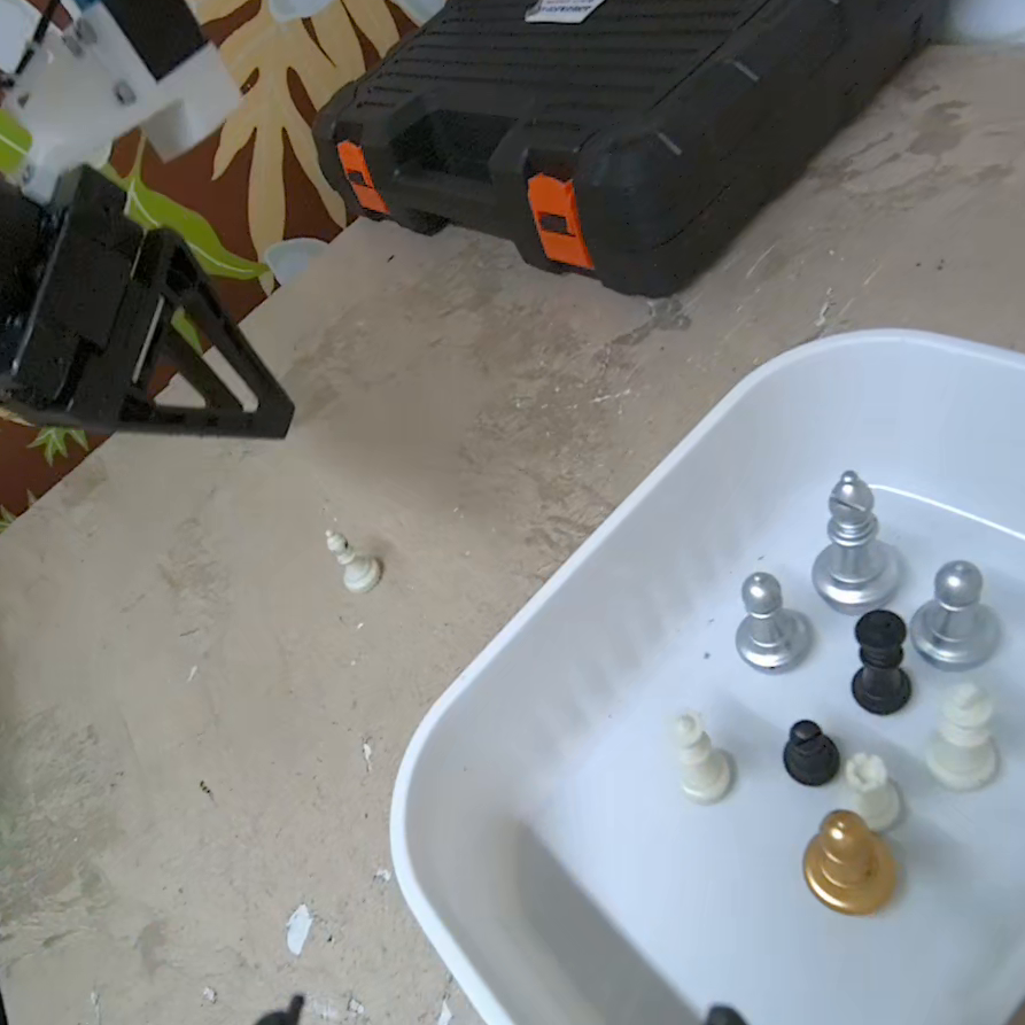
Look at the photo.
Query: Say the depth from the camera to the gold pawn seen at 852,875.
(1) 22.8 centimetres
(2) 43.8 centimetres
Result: 1
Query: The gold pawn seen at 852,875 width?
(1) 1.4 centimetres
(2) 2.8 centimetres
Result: 2
